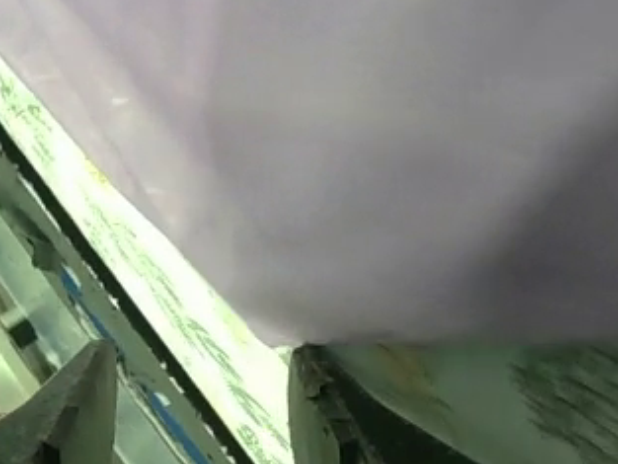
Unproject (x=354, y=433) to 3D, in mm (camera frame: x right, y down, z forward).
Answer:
(6, 25, 97)

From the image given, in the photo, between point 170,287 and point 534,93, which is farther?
point 170,287

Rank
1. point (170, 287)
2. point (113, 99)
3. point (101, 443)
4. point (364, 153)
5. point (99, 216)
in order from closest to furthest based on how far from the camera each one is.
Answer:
point (364, 153) < point (101, 443) < point (113, 99) < point (170, 287) < point (99, 216)

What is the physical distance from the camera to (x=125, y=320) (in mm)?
303

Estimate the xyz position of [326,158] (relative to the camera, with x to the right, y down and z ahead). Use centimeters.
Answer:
(0.2, -0.9, 10.0)

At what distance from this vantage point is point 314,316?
134mm

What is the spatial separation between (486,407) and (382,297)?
2.0 cm

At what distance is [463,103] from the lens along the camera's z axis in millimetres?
76

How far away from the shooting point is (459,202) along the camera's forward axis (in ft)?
0.277

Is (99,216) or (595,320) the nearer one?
(595,320)

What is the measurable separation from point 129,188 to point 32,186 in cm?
15.5

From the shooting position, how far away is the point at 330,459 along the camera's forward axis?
0.095 m

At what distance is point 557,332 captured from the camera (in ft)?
0.275

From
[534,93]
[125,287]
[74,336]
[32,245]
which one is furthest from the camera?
[74,336]

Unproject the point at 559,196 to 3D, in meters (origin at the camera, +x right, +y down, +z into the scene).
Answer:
(0.022, -0.003, 0.072)

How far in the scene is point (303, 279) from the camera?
128 mm

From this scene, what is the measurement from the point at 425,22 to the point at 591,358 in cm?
3.8

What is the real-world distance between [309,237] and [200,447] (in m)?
0.233

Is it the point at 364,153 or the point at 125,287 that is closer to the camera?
the point at 364,153

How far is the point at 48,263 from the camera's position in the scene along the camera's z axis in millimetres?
364

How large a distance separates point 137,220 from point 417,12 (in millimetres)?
140

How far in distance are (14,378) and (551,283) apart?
94.2 cm

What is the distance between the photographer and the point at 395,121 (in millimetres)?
85
